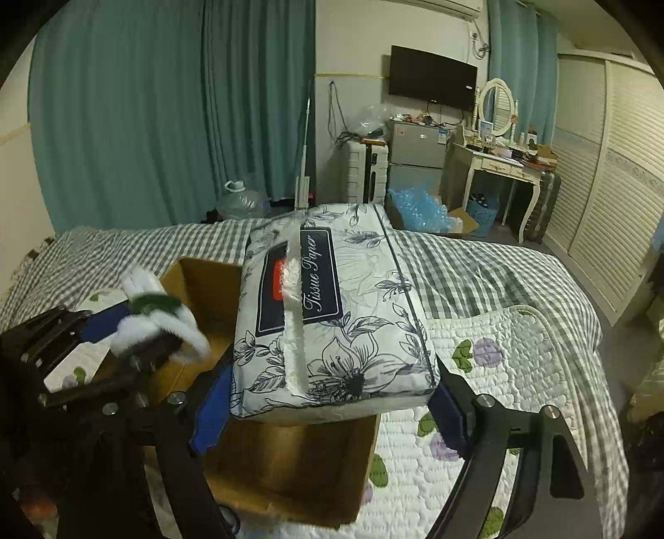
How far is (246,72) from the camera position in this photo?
1410 millimetres

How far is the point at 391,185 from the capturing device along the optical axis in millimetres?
1612

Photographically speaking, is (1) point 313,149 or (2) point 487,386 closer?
(2) point 487,386

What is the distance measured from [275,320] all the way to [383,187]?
1.674m

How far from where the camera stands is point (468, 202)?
5.517ft

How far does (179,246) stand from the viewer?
42.8 cm

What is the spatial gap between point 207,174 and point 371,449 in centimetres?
216.0

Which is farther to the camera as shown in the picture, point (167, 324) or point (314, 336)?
point (167, 324)

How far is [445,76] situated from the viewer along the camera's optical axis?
1.324m

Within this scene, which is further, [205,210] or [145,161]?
[205,210]

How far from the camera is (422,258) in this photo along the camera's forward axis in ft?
1.340

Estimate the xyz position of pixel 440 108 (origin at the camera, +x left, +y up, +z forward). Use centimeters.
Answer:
(-84.7, 132.4, 153.2)

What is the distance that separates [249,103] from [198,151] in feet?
1.795

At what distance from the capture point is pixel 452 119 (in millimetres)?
1581

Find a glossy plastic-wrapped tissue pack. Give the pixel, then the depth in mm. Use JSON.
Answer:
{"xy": [332, 315], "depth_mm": 90}

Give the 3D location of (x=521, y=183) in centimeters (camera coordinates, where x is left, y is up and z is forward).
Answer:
(-167.0, 83.2, 168.3)

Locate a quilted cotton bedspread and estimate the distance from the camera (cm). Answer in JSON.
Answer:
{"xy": [498, 361], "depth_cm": 25.2}

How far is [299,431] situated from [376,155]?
159.1 centimetres

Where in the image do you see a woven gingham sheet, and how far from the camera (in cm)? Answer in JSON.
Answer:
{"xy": [477, 270], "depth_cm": 37.7}

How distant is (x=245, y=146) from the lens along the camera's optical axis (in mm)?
1802
